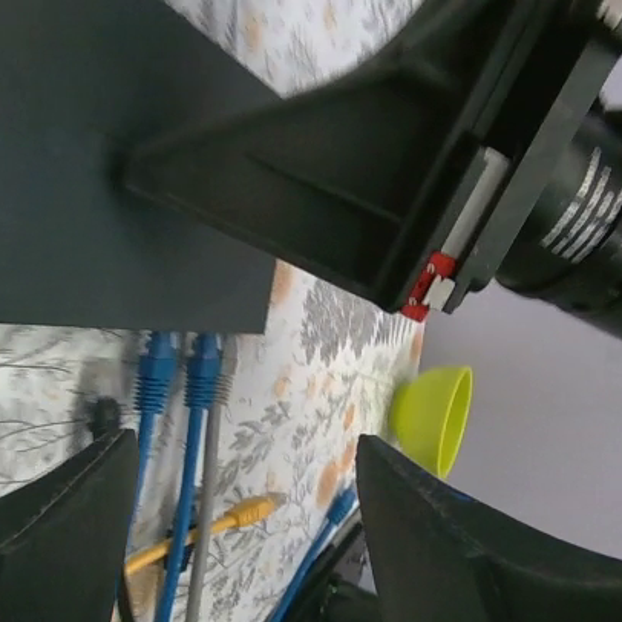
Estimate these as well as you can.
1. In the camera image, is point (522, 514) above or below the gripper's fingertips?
below
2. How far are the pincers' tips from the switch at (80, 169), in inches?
3.4 inches
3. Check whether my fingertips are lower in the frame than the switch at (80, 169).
yes
